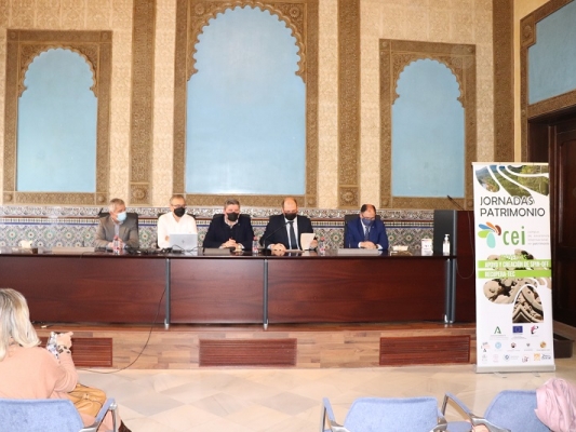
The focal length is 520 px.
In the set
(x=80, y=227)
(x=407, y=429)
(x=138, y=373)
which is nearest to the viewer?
(x=407, y=429)

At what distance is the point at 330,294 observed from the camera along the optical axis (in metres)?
4.71

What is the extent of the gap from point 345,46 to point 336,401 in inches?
196

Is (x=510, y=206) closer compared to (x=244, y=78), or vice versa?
(x=510, y=206)

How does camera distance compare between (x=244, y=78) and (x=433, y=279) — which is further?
(x=244, y=78)

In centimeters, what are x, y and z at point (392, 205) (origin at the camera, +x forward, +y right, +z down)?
(719, 145, -14)

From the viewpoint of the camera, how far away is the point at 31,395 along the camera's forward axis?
2.12 metres

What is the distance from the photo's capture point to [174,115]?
22.6 feet

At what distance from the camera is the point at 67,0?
689 centimetres

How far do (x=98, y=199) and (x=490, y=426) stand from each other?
5.88 m

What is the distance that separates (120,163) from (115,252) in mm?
2475

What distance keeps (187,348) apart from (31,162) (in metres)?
3.91

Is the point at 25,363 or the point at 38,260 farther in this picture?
the point at 38,260

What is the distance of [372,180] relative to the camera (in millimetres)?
7161

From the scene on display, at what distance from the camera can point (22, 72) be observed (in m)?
6.82

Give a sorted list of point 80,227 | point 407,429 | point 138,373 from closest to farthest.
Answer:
point 407,429, point 138,373, point 80,227

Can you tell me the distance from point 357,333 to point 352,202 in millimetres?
2805

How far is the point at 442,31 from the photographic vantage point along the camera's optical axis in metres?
7.35

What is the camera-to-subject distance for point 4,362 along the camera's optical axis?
2.12m

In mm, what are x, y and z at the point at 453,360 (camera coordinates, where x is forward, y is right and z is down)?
(4810, 1531, 1336)

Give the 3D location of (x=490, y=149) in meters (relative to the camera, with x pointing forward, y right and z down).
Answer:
(7.38, 2.87, -0.94)

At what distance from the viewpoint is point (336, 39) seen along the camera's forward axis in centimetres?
715

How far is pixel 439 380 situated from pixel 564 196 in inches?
140
